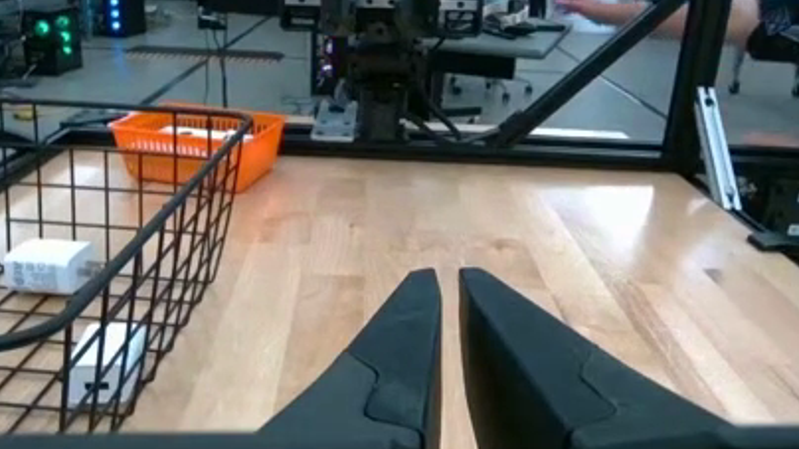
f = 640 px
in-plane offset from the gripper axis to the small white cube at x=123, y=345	left by 0.14 metres and down by 0.13 metres
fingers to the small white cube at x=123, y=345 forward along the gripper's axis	0.17 metres
